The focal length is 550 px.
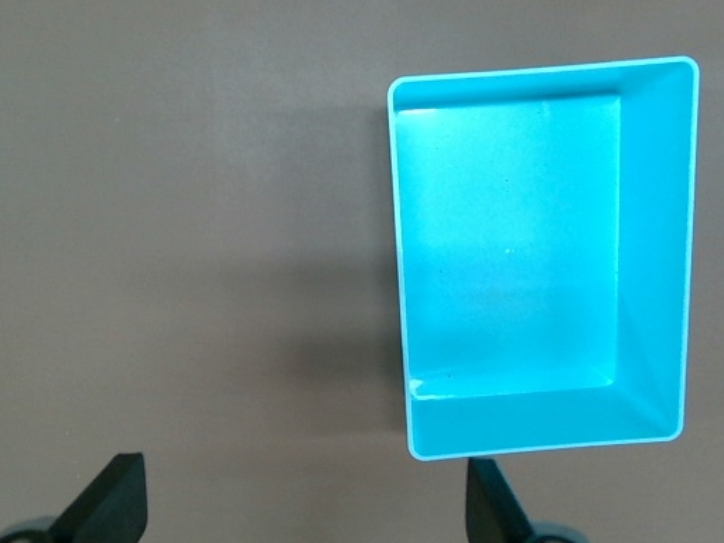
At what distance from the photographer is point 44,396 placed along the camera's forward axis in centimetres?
56.0

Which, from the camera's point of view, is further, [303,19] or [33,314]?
[33,314]

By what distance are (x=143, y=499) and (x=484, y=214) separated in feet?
1.467

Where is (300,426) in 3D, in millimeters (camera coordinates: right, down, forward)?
(-65, 164, 576)

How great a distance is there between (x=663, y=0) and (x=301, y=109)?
0.352m

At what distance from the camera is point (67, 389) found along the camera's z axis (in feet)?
1.835

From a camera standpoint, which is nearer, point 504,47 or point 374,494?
point 504,47

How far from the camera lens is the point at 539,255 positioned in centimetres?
55.0

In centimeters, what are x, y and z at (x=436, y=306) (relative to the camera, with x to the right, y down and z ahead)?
(7.5, 3.5, 55.6)

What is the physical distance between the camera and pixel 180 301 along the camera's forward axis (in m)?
0.547

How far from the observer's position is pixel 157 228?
0.533 metres

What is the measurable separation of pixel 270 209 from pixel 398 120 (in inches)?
5.88

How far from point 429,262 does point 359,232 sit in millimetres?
75

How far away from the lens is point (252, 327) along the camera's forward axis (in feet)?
1.819

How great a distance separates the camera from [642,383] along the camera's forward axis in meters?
0.524

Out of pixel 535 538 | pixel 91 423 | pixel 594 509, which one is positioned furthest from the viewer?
pixel 594 509

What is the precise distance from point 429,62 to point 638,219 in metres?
0.244

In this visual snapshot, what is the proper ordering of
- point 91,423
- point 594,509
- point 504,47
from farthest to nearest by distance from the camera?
point 594,509 > point 91,423 > point 504,47

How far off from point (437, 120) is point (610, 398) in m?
0.323

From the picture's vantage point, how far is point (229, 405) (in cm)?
56.9

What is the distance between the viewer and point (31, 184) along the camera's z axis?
1.706 feet

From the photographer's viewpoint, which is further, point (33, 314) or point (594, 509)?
point (594, 509)

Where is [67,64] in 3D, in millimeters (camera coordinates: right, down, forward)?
(-276, -194, 501)
